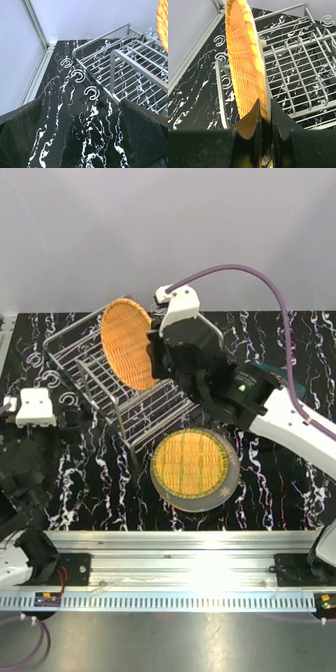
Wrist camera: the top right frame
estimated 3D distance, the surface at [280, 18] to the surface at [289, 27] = 6.0 centimetres
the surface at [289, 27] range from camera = 62.0 centimetres
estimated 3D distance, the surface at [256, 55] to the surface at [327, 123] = 42.1 centimetres
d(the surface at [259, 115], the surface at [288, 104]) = 41.1 centimetres
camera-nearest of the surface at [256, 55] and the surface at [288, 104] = The surface at [256, 55]
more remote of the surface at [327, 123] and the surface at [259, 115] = The surface at [327, 123]
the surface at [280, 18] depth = 64.8 centimetres
